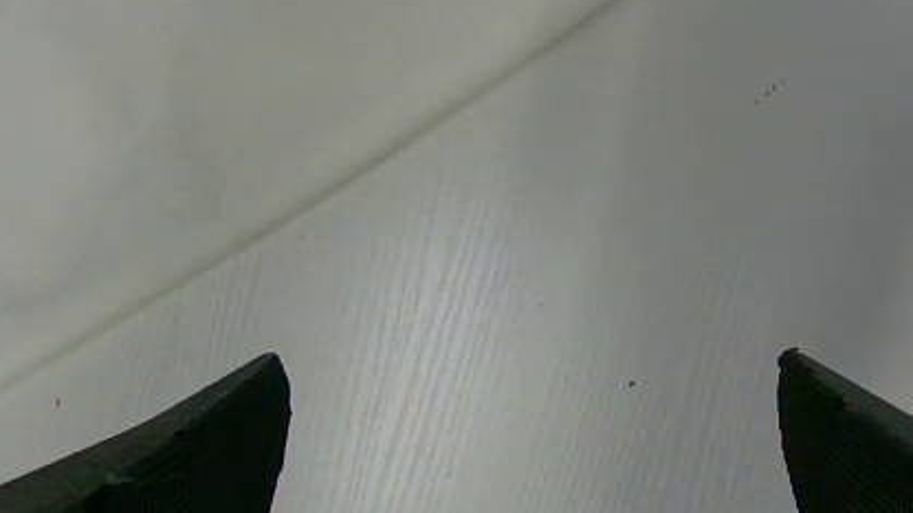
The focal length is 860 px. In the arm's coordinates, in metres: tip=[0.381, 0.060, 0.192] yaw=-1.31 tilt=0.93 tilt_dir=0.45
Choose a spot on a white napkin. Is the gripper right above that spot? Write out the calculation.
White napkin: at (139, 20)
Where the gripper would land: (655, 312)
Gap right in the picture ~ -0.231 m
Gap up in the picture ~ 0.131 m
Picture right, in the arm's axes = (cos(yaw), sin(yaw)) = (cos(-1.31), sin(-1.31)) = (0.258, -0.966)
Picture up, in the arm's axes = (-sin(yaw), cos(yaw)) = (0.966, 0.258)
Move = gap right * picture right + gap up * picture up = -0.231 * (0.258, -0.966) + 0.131 * (0.966, 0.258) = (0.067, 0.257) m
New position = tip + move = (0.381, 0.060) + (0.067, 0.257) = (0.448, 0.317) m
Length of the move = sqrt(0.067**2 + 0.257**2) = 0.266 m
Lined up (within 0.02 m)? 0.266 >= 0.02, so no
